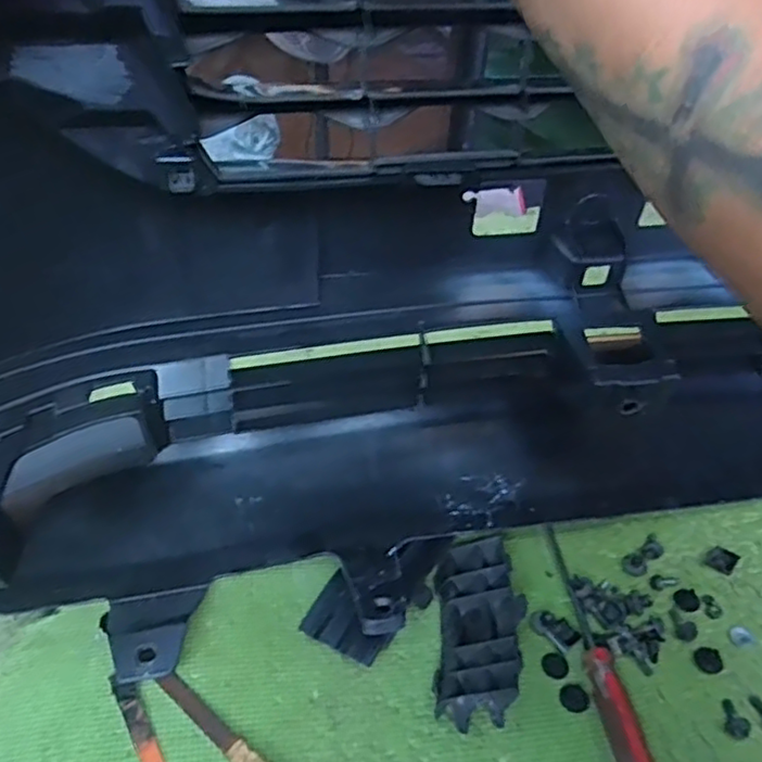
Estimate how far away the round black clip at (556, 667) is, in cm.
50.1
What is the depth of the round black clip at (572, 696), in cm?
48.2
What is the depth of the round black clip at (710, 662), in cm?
50.1
